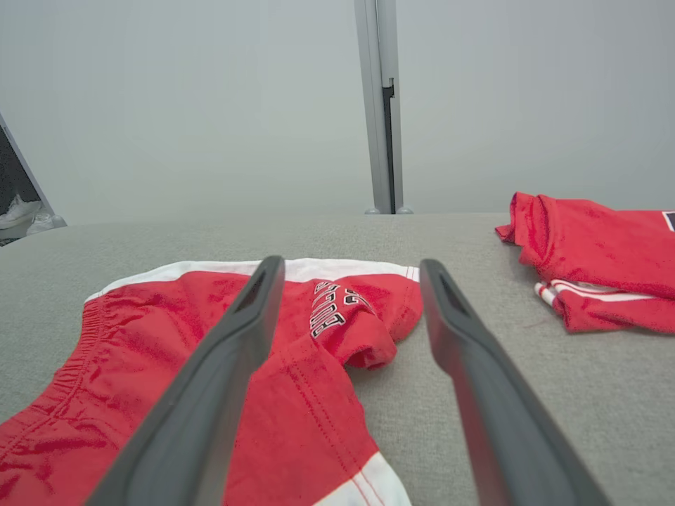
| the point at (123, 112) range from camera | 78.8 centimeters |
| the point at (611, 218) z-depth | 28.9 centimeters |
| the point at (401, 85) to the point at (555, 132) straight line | 28.5 centimeters |
